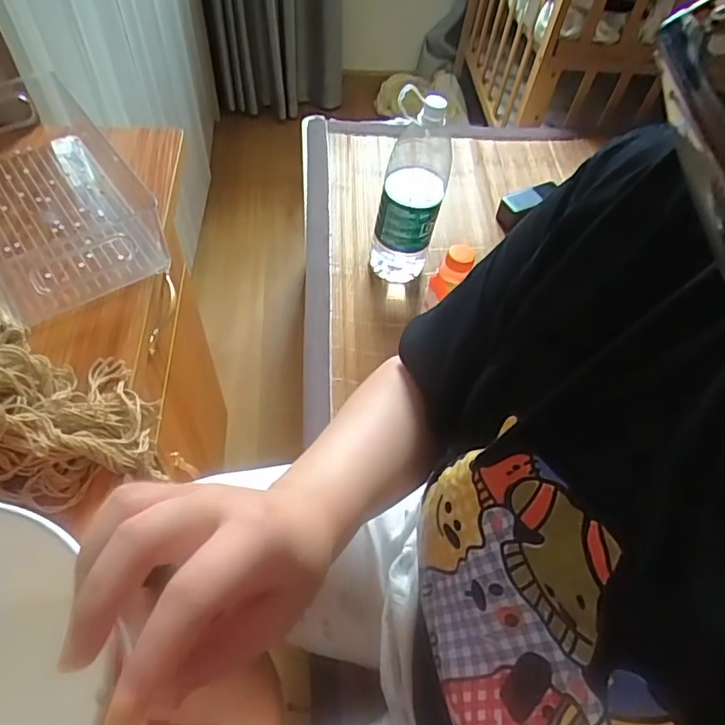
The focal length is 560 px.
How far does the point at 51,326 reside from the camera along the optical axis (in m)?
0.496

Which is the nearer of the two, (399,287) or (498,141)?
(399,287)

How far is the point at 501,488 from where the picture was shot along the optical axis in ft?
0.996

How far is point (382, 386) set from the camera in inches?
17.77

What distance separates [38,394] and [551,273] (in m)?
0.367

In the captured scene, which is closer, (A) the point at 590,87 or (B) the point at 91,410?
(B) the point at 91,410

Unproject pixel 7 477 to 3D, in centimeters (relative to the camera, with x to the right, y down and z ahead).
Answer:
(-25.0, 8.1, 39.6)

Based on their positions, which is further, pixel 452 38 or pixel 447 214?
pixel 452 38

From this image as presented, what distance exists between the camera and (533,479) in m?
0.289

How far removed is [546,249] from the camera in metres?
0.292

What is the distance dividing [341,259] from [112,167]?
1.436 feet

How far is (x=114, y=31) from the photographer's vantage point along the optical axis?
934 millimetres

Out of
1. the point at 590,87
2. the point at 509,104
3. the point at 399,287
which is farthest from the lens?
the point at 509,104

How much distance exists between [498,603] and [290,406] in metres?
1.176

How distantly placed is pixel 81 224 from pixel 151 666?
0.485 meters

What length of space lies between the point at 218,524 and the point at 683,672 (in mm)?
197

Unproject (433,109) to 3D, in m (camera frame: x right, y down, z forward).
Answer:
(0.093, -0.332, 0.739)

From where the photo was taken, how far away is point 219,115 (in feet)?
6.280

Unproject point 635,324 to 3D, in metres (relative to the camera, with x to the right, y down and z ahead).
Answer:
(0.121, -0.017, 0.249)

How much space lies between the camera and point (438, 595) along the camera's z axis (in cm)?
35.2

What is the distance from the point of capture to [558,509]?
0.281m

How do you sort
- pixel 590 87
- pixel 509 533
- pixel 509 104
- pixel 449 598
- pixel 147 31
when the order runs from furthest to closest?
pixel 509 104 → pixel 590 87 → pixel 147 31 → pixel 449 598 → pixel 509 533

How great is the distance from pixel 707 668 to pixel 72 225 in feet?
1.970
